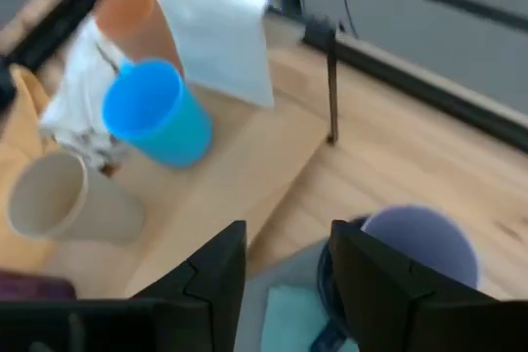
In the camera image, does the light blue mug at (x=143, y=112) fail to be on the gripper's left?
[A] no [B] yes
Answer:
A
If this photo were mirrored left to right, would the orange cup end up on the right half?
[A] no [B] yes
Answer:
B
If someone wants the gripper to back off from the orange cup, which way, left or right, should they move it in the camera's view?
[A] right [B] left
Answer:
A
